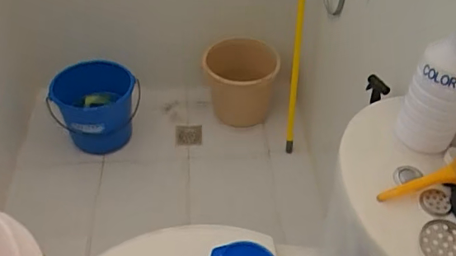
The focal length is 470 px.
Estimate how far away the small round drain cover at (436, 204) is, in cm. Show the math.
Endpoints: (418, 202), (450, 202)
Physical span ~ 4.6 cm
Apparent span = 450 - 418 = 32 px
Depth = focal length * physical span / apparent span = 470 * 4.6 / 32 = 67.6 cm
